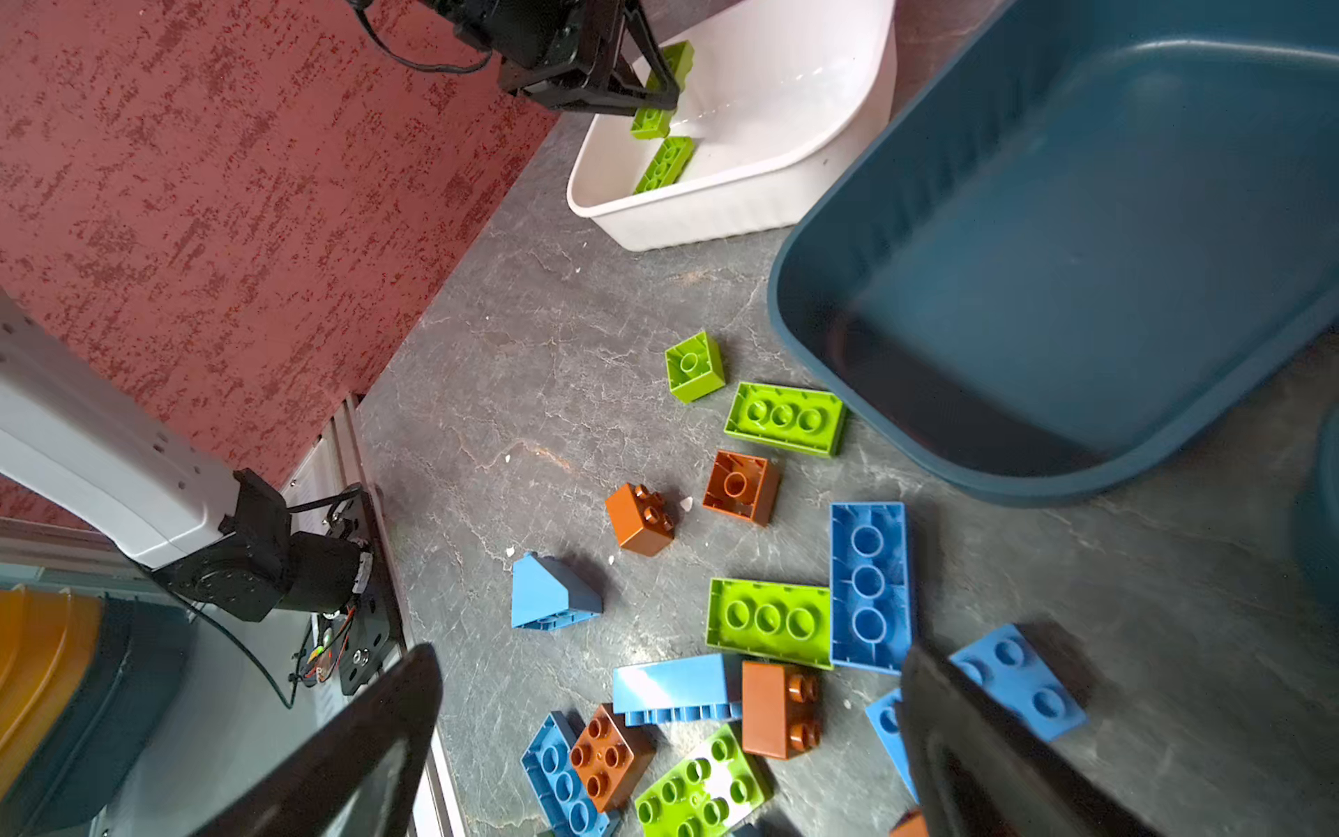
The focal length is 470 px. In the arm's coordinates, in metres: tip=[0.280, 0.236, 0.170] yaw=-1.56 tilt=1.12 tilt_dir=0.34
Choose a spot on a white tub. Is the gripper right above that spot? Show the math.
White tub: pixel (788, 97)
Going straight down, the gripper lands at: (852, 696)
Gap right in the picture ≈ 0.039 m (measured parallel to the ground, though from here the point appears left of the landing spot)
Gap up in the picture ≈ 0.386 m
Picture right, in the arm's axes = (cos(yaw), sin(yaw)) = (cos(-1.56), sin(-1.56)) = (0.011, -1.000)
Picture up, in the arm's axes = (-sin(yaw), cos(yaw)) = (1.000, 0.011)
Move = gap right × picture right + gap up × picture up = 0.039 × (0.011, -1.000) + 0.386 × (1.000, 0.011) = (0.386, -0.035) m
New position = tip + move = (0.280, 0.236) + (0.386, -0.035) = (0.666, 0.201) m
Length of the move = √(0.386² + (-0.035)²) = 0.388 m
Lined up (within 0.02 m)? 0.388 ≥ 0.02, so no
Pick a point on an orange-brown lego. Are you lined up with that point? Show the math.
Orange-brown lego: pixel (611, 751)
Going straight down, the gripper lands at: (852, 696)
Gap right in the picture ≈ -0.117 m
Gap up in the picture ≈ -0.021 m
Picture right, in the arm's axes = (cos(yaw), sin(yaw)) = (cos(-1.56), sin(-1.56)) = (0.011, -1.000)
Picture up, in the arm's axes = (-sin(yaw), cos(yaw)) = (1.000, 0.011)
Move = gap right × picture right + gap up × picture up = -0.117 × (0.011, -1.000) + (-0.021) × (1.000, 0.011) = (-0.022, 0.117) m
New position = tip + move = (0.280, 0.236) + (-0.022, 0.117) = (0.258, 0.353) m
Length of the move = √((-0.022)² + 0.117²) = 0.119 m
Lined up (within 0.02 m)? 0.119 ≥ 0.02, so no
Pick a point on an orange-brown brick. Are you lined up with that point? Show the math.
Orange-brown brick: pixel (644, 527)
Going straight down, the gripper lands at: (852, 696)
Gap right in the picture ≈ -0.090 m
Gap up in the picture ≈ 0.079 m
Picture right, in the arm's axes = (cos(yaw), sin(yaw)) = (cos(-1.56), sin(-1.56)) = (0.011, -1.000)
Picture up, in the arm's axes = (-sin(yaw), cos(yaw)) = (1.000, 0.011)
Move = gap right × picture right + gap up × picture up = -0.090 × (0.011, -1.000) + 0.079 × (1.000, 0.011) = (0.078, 0.091) m
New position = tip + move = (0.280, 0.236) + (0.078, 0.091) = (0.358, 0.327) m
Length of the move = √(0.078² + 0.091²) = 0.120 m
Lined up (within 0.02 m)? 0.120 ≥ 0.02, so no
